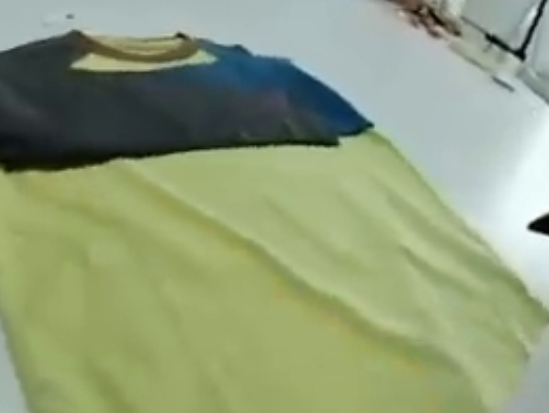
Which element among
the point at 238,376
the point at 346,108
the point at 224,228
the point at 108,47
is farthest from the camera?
the point at 346,108

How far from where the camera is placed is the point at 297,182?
31.0 cm

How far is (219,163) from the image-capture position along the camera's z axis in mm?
291

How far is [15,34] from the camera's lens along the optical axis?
13.82 inches

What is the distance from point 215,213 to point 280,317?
0.072 m

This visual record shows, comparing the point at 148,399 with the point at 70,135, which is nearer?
the point at 148,399

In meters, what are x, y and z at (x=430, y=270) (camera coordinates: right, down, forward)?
(0.109, 0.041, 0.295)

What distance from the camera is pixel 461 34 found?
1.801 m

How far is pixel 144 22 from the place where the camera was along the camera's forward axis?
467 millimetres

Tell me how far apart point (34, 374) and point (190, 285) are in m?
0.085

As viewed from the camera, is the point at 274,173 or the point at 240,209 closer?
the point at 240,209

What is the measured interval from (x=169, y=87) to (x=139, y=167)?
0.375 ft

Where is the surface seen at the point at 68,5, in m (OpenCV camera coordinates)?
(-0.228, -0.246, 0.450)

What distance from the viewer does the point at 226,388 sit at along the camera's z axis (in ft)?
0.565

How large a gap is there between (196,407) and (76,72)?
0.274 m

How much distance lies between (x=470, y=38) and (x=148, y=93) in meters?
1.930

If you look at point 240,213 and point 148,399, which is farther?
point 240,213

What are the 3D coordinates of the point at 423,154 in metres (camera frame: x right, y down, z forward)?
(0.161, -0.056, 0.456)

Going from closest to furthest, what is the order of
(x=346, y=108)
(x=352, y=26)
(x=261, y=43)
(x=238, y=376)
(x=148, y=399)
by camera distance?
(x=148, y=399)
(x=238, y=376)
(x=346, y=108)
(x=261, y=43)
(x=352, y=26)

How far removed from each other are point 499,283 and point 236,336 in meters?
0.240

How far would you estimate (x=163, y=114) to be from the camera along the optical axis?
30.8 cm

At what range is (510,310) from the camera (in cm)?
30.3

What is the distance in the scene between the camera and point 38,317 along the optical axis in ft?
0.527
